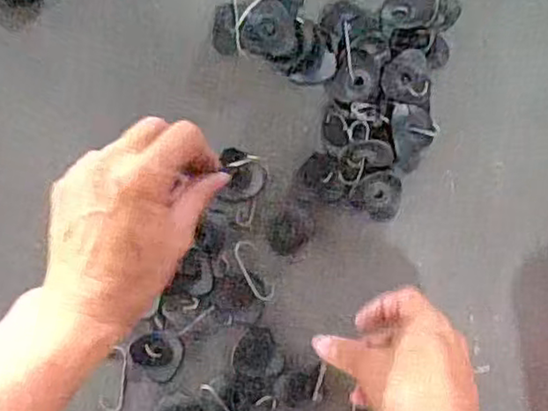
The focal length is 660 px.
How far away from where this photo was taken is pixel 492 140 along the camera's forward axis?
1.526ft

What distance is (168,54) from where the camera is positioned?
450 millimetres

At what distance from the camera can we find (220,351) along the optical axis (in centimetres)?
44.3

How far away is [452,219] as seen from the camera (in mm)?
458

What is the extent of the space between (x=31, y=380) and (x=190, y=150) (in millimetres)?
135

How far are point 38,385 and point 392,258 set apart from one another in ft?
0.82

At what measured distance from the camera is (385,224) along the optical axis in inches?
17.75

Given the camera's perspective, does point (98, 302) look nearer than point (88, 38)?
Yes

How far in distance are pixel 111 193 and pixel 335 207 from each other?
0.589 feet

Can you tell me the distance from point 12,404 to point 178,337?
0.17 meters

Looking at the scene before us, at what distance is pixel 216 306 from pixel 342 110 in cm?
15.7

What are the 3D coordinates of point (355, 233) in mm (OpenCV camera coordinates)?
(56, 19, 449)

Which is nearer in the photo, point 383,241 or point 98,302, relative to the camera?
point 98,302

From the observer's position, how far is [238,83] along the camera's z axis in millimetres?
445

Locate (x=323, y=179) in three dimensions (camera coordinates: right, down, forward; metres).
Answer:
(0.034, -0.018, 0.448)

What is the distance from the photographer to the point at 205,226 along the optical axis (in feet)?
1.45

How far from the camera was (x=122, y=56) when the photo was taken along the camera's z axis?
1.472 feet

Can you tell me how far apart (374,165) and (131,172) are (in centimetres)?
18.8

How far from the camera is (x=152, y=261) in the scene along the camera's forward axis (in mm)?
326

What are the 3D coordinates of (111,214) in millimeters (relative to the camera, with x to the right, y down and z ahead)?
(-77, 4, 313)
